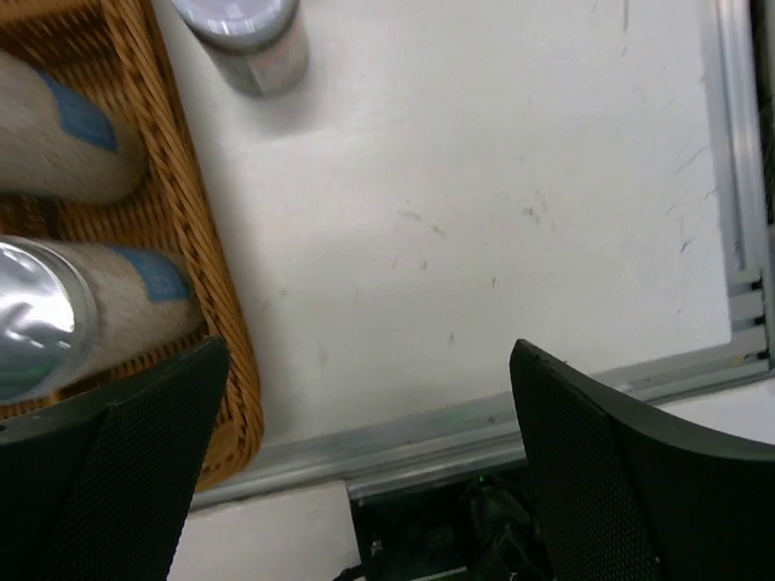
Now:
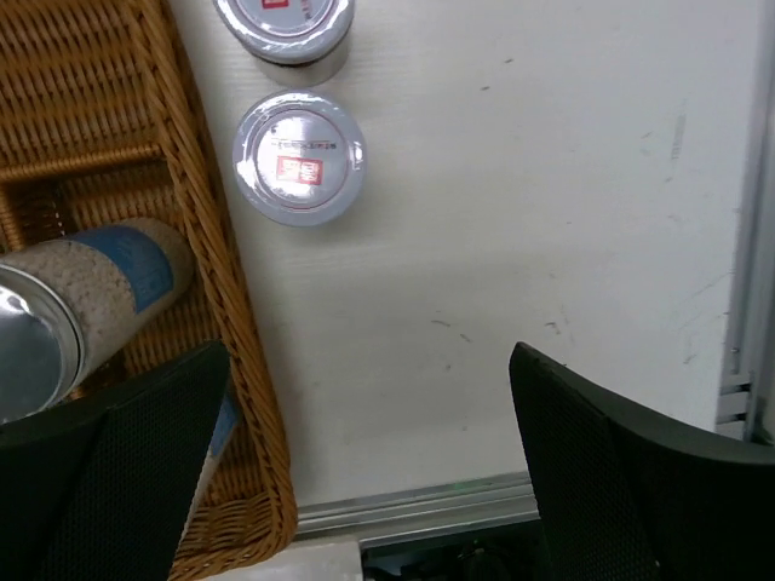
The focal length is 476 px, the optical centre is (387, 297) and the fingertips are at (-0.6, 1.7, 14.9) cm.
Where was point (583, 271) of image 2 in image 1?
[553, 151]
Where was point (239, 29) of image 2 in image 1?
out of view
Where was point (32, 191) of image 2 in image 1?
out of view
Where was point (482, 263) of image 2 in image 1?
[445, 146]
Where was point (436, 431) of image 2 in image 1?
[420, 344]
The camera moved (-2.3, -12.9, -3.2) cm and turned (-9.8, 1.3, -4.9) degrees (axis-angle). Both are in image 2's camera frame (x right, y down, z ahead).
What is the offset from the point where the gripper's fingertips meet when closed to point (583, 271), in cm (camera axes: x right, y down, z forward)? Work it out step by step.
In image 1: (553, 151)
Lens distortion: small
Corrected for the turn = (553, 151) rotated by (9.8, -1.3, 4.9) degrees = (568, 73)
Disparity in y = 73 - 271 = -198 px
Pixels from centre = 73 - 297 = -224 px
Depth = (focal length * move down - pixels from centre * move ahead) / disparity = (476 * (-12.9) - (-224) * (-3.2)) / (-198) = (-6140.4 - 716.8) / (-198) = -6857.2 / (-198) = 34.6 cm
Right of the camera = (x - centre x) * depth / focal length = (583 - 387) * 34.6 / 476 = 14.2 cm
Down from the camera = (y - centre y) * depth / focal length = (271 - 297) * 34.6 / 476 = -1.9 cm
Offset = (right, down, depth) - fingertips = (14.2, -1.9, 34.6) - (-0.6, 1.7, 14.9) = (14.8, -3.6, 19.7) cm
Between the fingers? no
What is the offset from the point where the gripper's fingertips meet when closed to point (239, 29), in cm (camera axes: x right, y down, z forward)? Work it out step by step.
In image 1: out of view, so can't triangulate
Depth by eye ~ 19.7 cm
Right of the camera = (x - centre x) * depth / focal length = (239 - 387) * 19.7 / 476 = -6.1 cm
Down from the camera = (y - centre y) * depth / focal length = (29 - 297) * 19.7 / 476 = -11.1 cm
Offset = (right, down, depth) - fingertips = (-6.1, -11.1, 19.7) - (-0.6, 1.7, 14.9) = (-5.5, -12.8, 4.8) cm
Between the fingers? no
